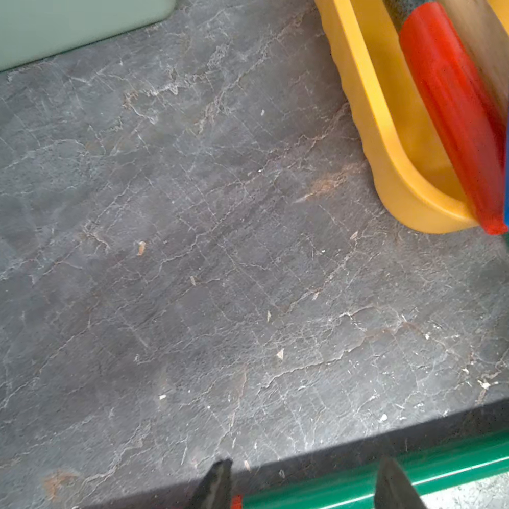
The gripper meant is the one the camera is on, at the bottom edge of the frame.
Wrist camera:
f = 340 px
### Is the gap between the fingertips and the red grip at (469, 124) smaller than 200 mm?
Yes.

### 32 mm forward along the gripper axis — would that still leave it short of the green shaft at (316, 501)?
Yes.

### I'd like to know the vertical offset, gripper frame, from my fingers' line to the green shaft at (316, 501).
89 mm down.

### how far sideways is the green shaft at (316, 501) from the tool tip
8 mm right.

